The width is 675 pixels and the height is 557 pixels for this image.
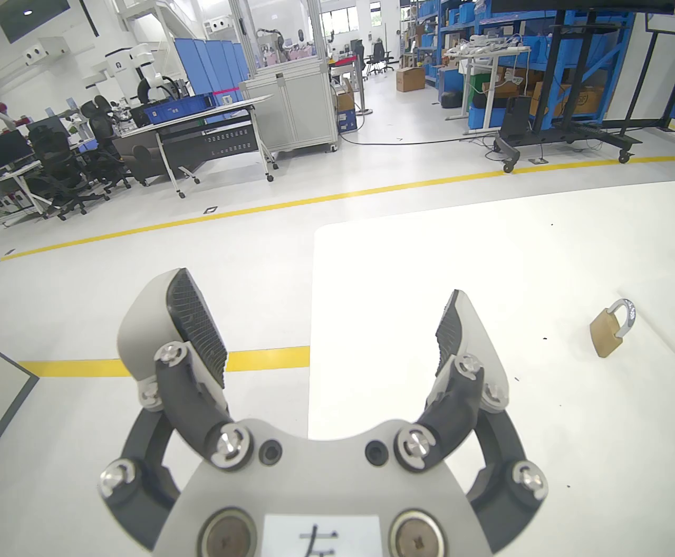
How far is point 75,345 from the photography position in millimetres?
1445

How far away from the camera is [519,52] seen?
2.08 metres

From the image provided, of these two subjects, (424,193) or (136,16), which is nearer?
(424,193)

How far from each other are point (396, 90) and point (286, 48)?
359.4 cm

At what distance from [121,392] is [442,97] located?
16.341 ft

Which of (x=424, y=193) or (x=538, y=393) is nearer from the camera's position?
(x=538, y=393)

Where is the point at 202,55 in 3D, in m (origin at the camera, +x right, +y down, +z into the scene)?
(-2.634, -4.684, 4.967)

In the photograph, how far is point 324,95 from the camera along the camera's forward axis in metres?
2.62

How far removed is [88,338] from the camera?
1.47 m

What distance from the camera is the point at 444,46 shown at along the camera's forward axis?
14.320 ft

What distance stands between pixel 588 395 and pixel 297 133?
325.0 centimetres

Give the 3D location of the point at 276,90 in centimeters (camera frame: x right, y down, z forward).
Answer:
(-54.1, -196.9, 256.5)

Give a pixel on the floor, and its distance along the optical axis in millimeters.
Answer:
(92, 299), 1750 millimeters

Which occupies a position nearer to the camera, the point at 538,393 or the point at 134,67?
the point at 538,393

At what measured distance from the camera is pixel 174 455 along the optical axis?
34.28 inches

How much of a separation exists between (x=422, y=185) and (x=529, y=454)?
2.17 m

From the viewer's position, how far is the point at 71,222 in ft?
9.80

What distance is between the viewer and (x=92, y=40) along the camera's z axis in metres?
3.85
